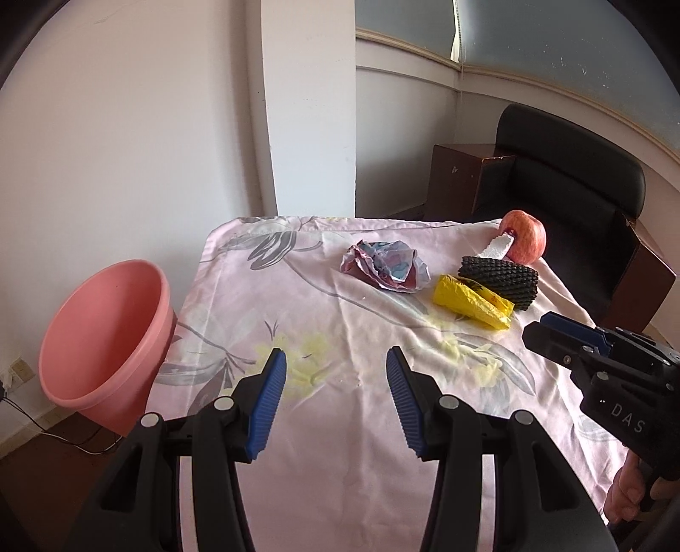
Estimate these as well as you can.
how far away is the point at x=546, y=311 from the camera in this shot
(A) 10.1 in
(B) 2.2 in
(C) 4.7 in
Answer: (A)
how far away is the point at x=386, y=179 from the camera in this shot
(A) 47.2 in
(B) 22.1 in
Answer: (A)
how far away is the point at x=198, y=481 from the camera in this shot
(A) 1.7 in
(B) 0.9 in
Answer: (A)
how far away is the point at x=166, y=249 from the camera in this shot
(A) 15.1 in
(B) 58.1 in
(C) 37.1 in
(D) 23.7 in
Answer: (D)
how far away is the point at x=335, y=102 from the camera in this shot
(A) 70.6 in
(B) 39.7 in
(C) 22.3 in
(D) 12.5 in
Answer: (C)
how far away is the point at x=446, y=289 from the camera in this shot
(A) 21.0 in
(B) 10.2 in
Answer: (B)
